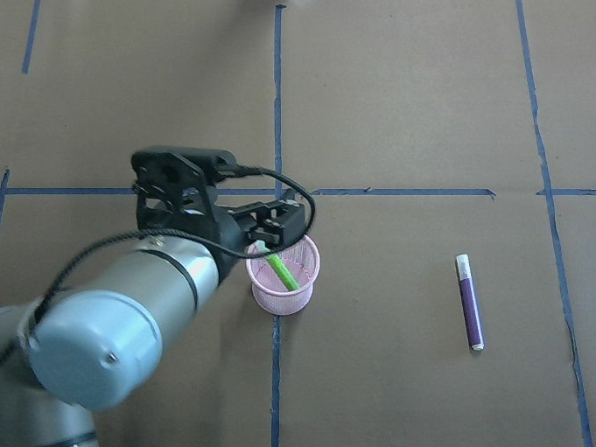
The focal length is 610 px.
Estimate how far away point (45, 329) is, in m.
0.40
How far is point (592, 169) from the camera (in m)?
0.92
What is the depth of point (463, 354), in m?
0.82
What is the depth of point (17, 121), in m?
0.94
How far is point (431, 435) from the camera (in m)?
0.78
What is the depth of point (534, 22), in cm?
101.5
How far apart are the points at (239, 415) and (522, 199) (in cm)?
50.9
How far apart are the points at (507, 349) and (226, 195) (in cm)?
44.6
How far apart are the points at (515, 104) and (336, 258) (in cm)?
38.6
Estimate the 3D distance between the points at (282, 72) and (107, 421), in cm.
58.5
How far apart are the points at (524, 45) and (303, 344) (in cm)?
61.2
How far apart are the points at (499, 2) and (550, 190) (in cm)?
35.5
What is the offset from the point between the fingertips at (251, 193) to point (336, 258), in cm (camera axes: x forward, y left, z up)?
18.5, -10.7, -6.9
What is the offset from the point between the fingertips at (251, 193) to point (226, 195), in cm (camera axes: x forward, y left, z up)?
22.2, 5.2, 2.3
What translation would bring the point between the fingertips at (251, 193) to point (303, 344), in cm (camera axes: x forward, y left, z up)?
14.8, -6.0, -18.5
